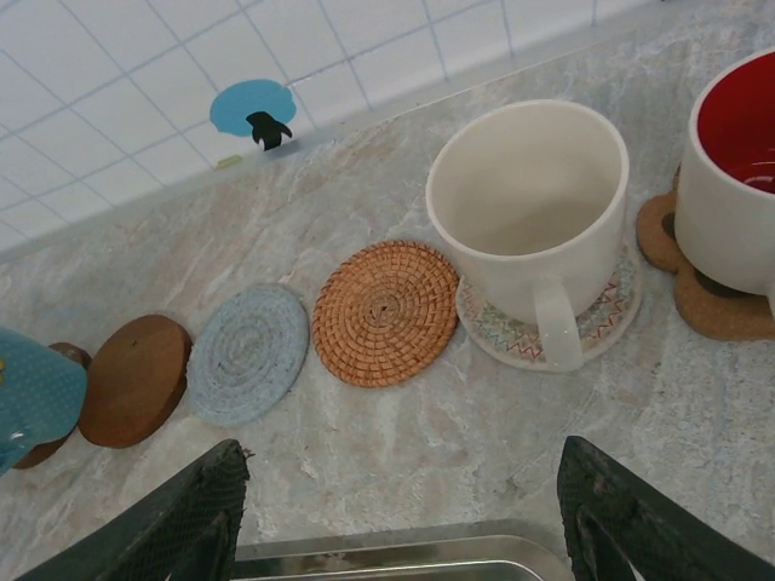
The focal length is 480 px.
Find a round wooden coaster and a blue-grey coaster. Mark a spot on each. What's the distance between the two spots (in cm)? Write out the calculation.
Round wooden coaster: pixel (133, 380), depth ≈ 37.3 cm
Blue-grey coaster: pixel (248, 351), depth ≈ 34.6 cm
Offset across the image ≈ 10.3 cm
Depth offset = 37.3 − 34.6 = 2.7 cm
Distance = √(offset across the image² + depth offset²) = √(10.3² + 2.7²) = 10.6 cm
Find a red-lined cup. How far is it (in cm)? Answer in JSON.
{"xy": [732, 180], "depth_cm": 18.0}
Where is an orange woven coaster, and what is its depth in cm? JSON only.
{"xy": [385, 311], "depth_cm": 31.7}
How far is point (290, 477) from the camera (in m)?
0.293
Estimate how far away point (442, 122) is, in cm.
38.9
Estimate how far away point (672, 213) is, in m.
0.269
